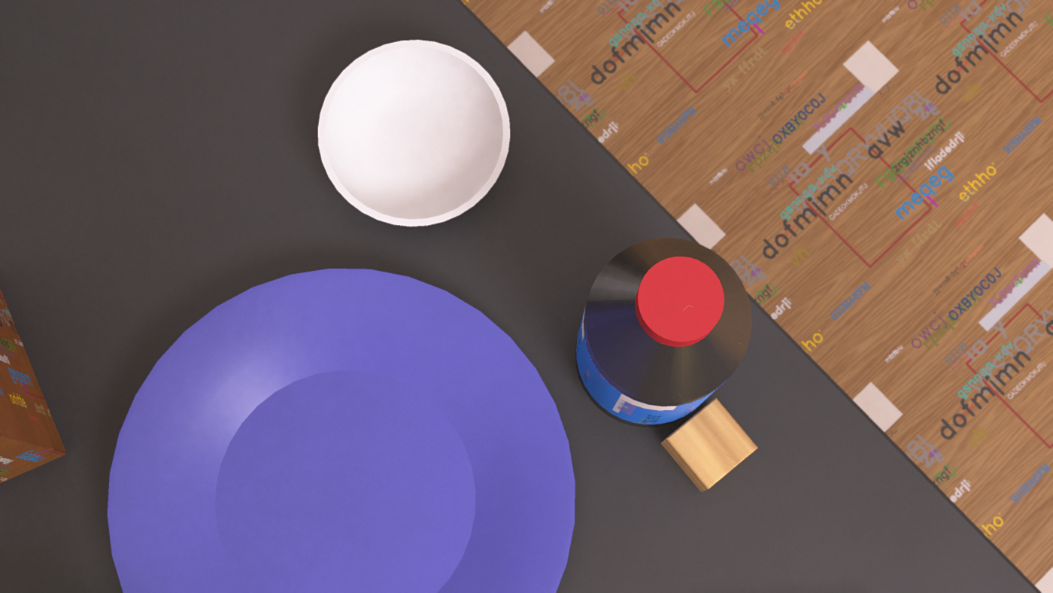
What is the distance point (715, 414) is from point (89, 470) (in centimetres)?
27.0

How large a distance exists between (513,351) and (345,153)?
0.116 metres

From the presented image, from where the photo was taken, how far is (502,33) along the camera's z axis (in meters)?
1.653

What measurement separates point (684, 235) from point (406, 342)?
0.132m

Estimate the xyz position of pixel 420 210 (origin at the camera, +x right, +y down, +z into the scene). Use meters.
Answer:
(-0.047, -0.038, 0.723)

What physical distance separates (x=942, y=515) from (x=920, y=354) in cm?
91.3

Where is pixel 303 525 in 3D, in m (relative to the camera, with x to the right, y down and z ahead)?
(-0.095, 0.098, 0.706)

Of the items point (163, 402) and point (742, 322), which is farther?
point (163, 402)

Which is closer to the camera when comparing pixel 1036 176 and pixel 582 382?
pixel 582 382

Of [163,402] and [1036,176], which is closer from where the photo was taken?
[163,402]

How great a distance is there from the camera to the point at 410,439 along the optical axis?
0.713 meters

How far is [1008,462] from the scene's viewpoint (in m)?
1.585

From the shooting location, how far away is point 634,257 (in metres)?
0.613

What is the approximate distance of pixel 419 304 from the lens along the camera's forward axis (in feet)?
2.329

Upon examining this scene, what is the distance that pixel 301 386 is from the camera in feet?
2.350

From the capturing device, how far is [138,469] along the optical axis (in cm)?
69.8

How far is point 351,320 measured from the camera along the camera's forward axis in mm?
713
